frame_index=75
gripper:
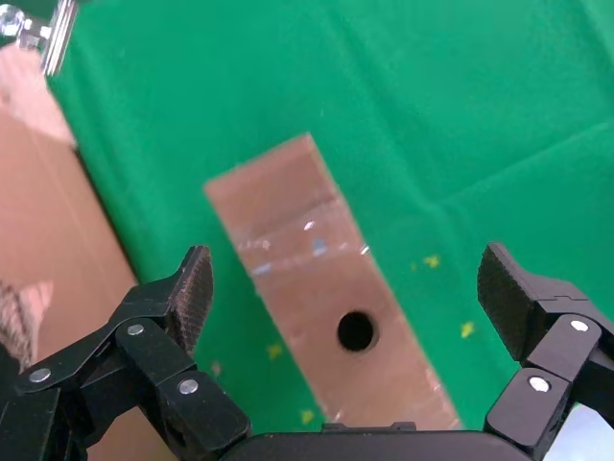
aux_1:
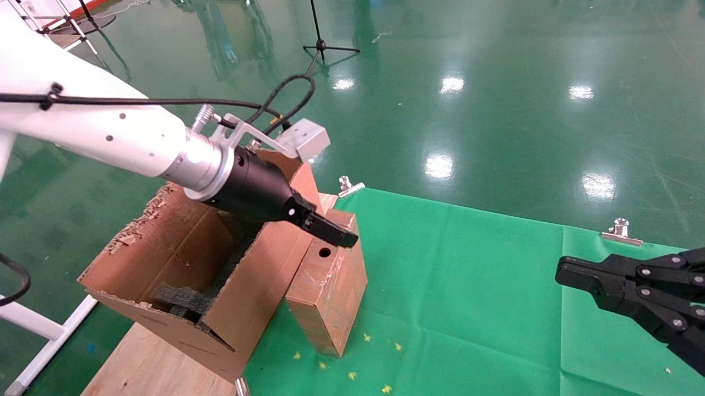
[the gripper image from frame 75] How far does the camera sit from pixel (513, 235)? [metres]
0.453

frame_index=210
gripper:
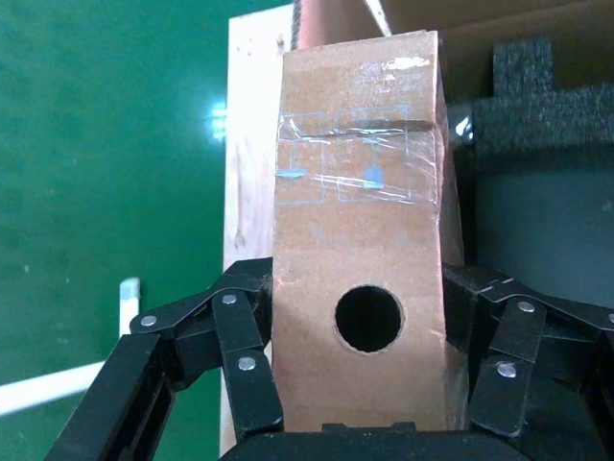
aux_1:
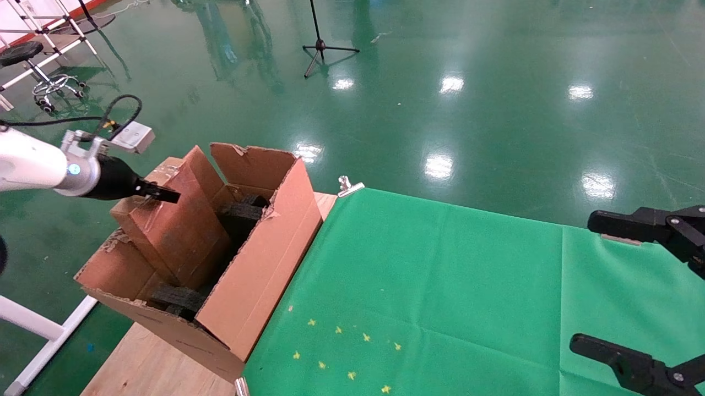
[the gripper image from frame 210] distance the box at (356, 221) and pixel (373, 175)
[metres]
0.016

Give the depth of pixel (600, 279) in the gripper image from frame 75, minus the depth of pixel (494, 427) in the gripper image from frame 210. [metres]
0.390

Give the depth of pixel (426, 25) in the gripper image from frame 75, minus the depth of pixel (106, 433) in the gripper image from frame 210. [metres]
0.351

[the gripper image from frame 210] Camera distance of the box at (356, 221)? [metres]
0.133

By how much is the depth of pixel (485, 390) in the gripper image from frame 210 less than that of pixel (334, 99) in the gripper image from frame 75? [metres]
0.347

